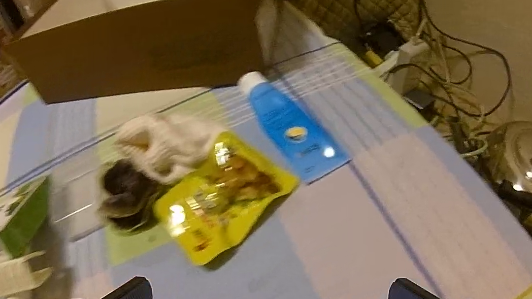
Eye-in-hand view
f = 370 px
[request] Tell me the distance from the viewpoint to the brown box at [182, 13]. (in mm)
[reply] Its depth is about 318 millimeters.
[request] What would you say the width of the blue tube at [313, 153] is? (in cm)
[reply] It measures about 4 centimeters.
